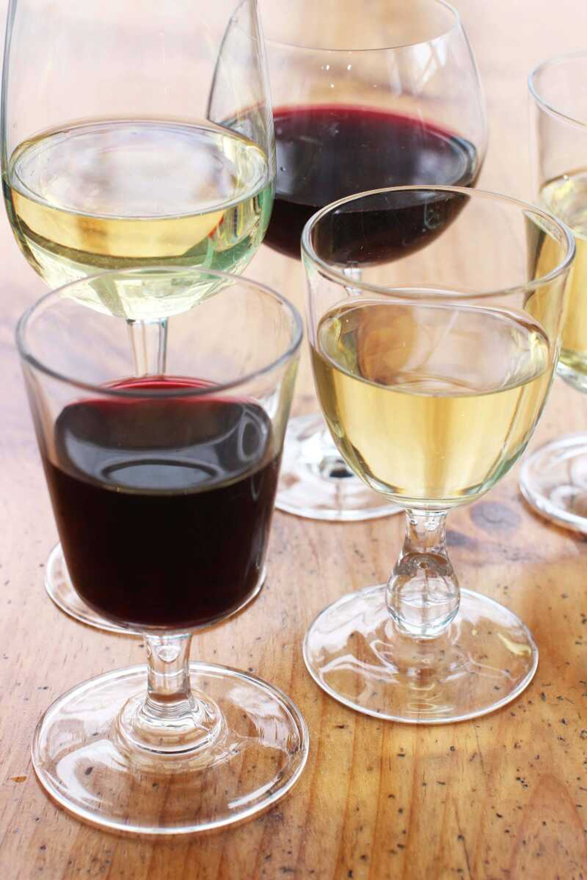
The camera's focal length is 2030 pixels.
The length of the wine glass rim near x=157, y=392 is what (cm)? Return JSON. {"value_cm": 7.0}
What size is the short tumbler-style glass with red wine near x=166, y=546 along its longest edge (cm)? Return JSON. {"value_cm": 14.5}
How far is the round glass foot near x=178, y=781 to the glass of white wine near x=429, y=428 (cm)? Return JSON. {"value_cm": 11.7}
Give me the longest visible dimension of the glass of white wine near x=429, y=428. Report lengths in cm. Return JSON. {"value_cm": 15.0}
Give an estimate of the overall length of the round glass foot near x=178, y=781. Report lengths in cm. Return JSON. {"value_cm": 7.5}
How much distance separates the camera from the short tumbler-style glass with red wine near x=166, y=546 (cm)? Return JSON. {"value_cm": 50.6}
